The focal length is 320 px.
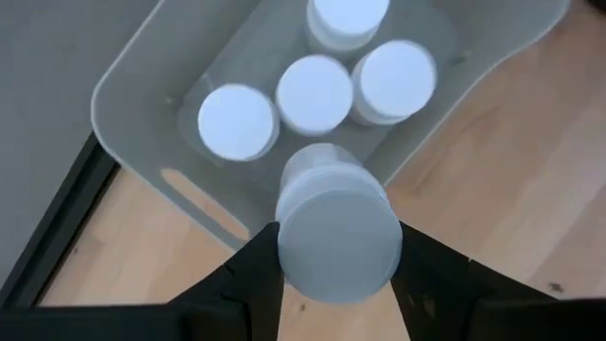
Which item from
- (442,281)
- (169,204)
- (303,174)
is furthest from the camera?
(169,204)

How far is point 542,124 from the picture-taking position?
22.9 cm

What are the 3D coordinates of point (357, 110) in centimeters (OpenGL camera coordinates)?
(2.9, 3.2, -17.4)

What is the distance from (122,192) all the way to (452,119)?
243 millimetres

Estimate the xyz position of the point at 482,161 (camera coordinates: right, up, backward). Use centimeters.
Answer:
(13.0, 0.7, -23.2)

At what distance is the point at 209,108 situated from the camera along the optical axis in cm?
15.4

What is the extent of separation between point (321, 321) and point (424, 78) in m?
0.191

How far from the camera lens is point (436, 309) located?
71 mm

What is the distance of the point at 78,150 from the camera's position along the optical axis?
22.5cm

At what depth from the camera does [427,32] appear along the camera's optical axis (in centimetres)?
21.8

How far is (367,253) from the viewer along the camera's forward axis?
0.091m

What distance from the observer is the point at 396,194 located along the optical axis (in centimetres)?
23.4

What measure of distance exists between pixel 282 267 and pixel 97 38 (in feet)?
0.711

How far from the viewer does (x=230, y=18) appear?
7.72 inches

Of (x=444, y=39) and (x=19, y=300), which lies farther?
(x=19, y=300)

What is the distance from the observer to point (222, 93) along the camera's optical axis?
15.3 centimetres

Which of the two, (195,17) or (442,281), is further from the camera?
(195,17)

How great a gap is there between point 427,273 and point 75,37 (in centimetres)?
25.8

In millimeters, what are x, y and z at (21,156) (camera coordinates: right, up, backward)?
(-201, 10, -226)

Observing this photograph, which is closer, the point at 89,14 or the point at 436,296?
the point at 436,296

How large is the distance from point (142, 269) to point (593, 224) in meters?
0.341

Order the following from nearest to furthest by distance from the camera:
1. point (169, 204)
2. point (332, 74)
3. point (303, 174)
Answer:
point (303, 174)
point (332, 74)
point (169, 204)

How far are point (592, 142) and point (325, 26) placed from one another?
0.715ft
